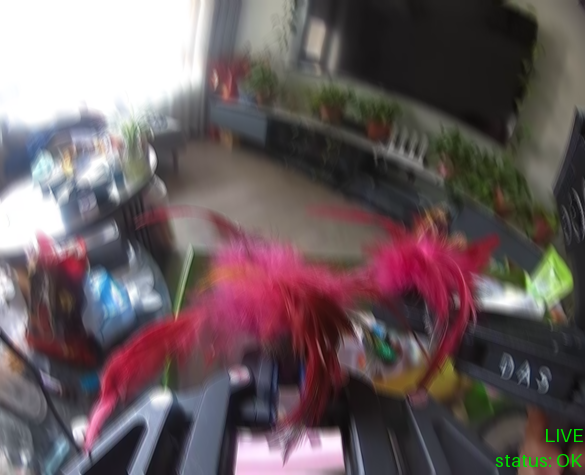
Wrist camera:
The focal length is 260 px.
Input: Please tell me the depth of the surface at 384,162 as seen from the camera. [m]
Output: ~1.46 m
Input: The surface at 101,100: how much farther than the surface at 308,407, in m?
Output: ~1.38 m
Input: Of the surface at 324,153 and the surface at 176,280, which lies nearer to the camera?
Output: the surface at 176,280
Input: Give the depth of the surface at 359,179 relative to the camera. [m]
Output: ~1.52 m
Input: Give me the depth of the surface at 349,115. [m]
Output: ~1.53 m
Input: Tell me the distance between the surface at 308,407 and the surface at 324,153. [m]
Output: ~1.67 m
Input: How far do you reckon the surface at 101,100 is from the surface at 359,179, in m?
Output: ~2.12 m
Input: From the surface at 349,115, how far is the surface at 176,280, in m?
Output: ~1.41 m
